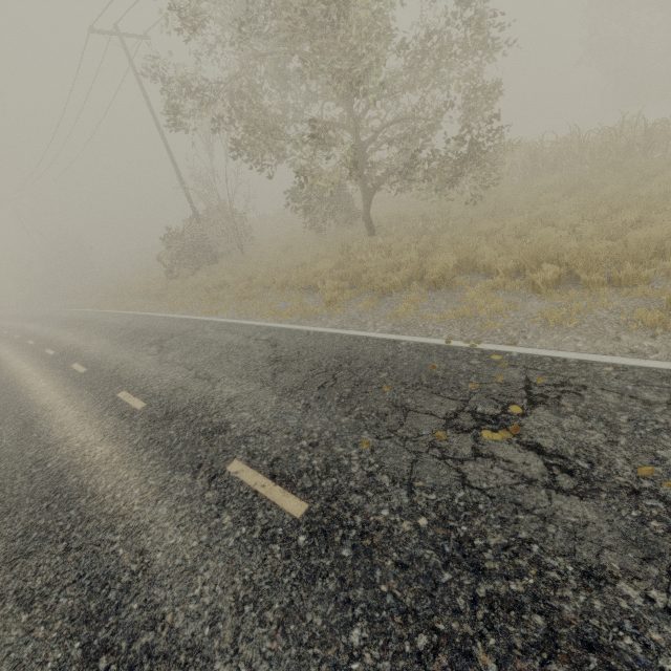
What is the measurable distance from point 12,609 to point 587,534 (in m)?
5.92

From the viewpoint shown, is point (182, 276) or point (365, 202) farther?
point (182, 276)

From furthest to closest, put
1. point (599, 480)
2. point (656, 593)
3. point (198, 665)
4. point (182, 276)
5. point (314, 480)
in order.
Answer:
point (182, 276)
point (314, 480)
point (599, 480)
point (198, 665)
point (656, 593)

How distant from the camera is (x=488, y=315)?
6316mm

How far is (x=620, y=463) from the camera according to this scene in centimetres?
307

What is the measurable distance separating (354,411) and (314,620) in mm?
2463

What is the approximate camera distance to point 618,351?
14.9 ft

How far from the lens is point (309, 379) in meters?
5.98

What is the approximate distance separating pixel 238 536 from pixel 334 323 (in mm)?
5359

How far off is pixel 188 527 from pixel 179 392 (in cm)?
363

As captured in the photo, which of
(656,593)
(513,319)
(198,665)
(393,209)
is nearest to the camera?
(656,593)

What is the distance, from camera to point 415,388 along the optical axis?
489 centimetres

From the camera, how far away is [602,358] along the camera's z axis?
4.39m

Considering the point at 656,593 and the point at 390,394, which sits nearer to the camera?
the point at 656,593

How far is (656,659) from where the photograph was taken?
200 centimetres

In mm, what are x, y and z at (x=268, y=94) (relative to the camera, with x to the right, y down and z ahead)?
(-2713, -9805, 13672)

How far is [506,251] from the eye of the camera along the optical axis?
8547 millimetres

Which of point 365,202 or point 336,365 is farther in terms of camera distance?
point 365,202

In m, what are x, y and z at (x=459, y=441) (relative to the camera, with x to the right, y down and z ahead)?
(1.41, 1.21, 3.80)

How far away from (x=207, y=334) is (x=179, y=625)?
7.75m

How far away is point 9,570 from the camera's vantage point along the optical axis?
4.27m
